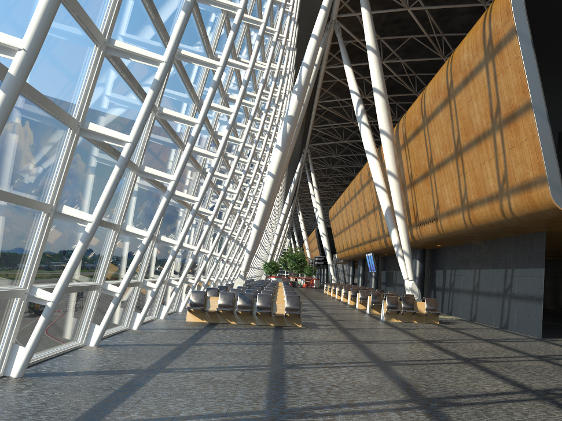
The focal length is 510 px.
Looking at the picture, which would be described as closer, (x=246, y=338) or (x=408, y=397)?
(x=408, y=397)

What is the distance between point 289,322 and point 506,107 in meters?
7.71

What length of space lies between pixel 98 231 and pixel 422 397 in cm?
568

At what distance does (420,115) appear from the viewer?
18341mm

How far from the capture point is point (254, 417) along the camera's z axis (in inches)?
197

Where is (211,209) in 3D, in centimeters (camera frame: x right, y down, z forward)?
(-254, -2, 1877)

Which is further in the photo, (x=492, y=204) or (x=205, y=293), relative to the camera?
(x=205, y=293)

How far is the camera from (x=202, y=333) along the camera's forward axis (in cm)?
1148

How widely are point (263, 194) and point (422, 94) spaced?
7.42m

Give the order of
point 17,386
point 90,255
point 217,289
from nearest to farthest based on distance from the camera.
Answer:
1. point 17,386
2. point 90,255
3. point 217,289

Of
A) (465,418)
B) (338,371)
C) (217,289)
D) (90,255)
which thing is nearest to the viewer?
(465,418)

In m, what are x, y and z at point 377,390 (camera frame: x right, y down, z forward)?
(1.27, 2.37, 6.53)

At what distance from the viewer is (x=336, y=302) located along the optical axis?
2764 cm

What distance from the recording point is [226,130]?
12.2 metres

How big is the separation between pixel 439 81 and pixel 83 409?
1440 centimetres

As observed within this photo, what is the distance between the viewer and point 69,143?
22.0ft

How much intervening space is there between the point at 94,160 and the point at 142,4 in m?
2.38

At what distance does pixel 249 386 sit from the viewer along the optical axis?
642 centimetres

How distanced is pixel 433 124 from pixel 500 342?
7.61m

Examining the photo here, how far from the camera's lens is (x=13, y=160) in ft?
18.3

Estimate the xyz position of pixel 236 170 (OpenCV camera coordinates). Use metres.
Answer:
(-1.75, -1.56, 20.40)

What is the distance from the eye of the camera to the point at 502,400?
20.6 feet

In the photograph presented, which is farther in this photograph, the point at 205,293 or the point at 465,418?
the point at 205,293
